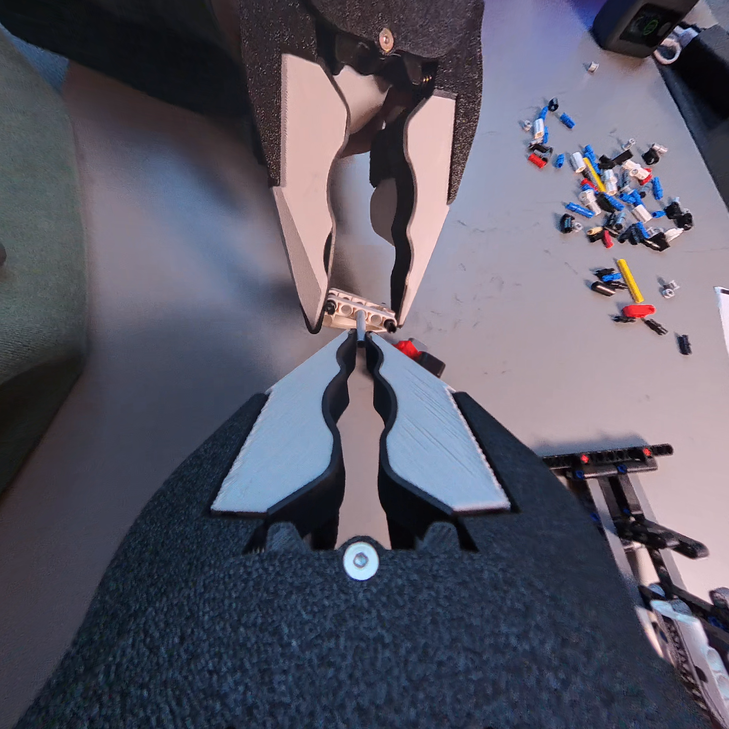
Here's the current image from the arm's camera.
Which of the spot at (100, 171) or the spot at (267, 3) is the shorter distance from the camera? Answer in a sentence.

That's the spot at (267, 3).

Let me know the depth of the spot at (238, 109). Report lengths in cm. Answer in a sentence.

I'd say 21.3 centimetres.

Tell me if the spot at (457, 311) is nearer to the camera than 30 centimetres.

yes

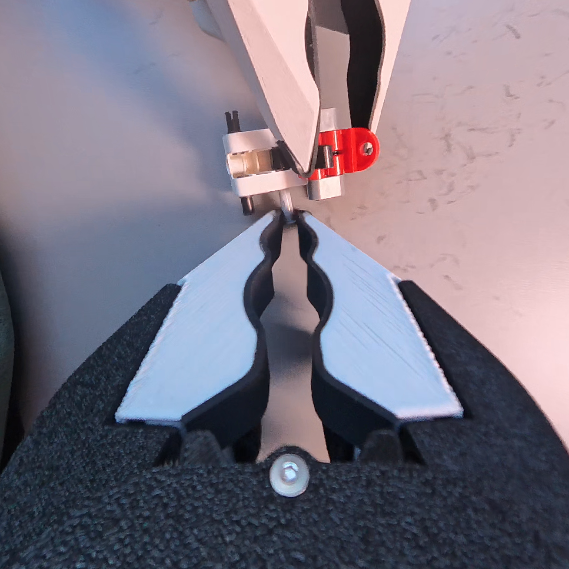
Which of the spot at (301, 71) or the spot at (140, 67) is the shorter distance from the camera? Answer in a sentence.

That's the spot at (301, 71).

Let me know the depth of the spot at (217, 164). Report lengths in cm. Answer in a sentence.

I'd say 15.4 centimetres.

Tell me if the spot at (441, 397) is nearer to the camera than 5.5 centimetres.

no

